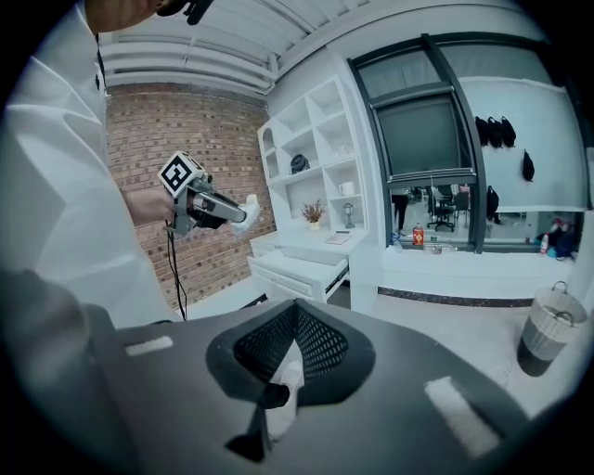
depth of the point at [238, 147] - 51.5 in
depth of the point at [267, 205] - 64.2 in
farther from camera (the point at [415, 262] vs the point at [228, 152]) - the point at [228, 152]
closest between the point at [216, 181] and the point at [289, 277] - the point at [289, 277]
